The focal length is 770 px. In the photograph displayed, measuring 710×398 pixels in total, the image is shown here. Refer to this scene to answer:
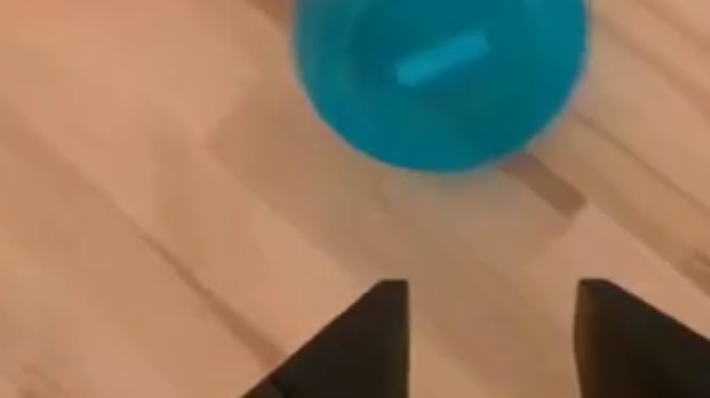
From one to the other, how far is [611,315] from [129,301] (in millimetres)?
302

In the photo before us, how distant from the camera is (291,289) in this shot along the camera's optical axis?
0.349 m

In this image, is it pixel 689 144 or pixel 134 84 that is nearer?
pixel 689 144

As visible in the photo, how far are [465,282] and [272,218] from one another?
0.300 ft

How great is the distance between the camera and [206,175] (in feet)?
1.190

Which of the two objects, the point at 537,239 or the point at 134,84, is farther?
the point at 134,84

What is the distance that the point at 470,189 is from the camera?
342 millimetres

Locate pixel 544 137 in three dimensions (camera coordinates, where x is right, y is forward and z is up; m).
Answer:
(0.086, 0.339, 0.028)

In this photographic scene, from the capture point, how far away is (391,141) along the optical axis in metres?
0.335

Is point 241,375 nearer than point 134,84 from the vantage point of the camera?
Yes

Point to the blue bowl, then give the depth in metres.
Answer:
(441, 25), 0.342 metres

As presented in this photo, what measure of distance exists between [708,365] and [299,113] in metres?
0.295

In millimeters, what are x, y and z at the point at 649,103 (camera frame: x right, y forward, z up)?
(132, 334, 43)

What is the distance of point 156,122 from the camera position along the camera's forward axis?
1.215ft

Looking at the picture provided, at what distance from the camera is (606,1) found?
1.124ft

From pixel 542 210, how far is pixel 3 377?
0.254m

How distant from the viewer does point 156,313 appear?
1.176 feet

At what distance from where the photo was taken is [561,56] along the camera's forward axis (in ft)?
1.087
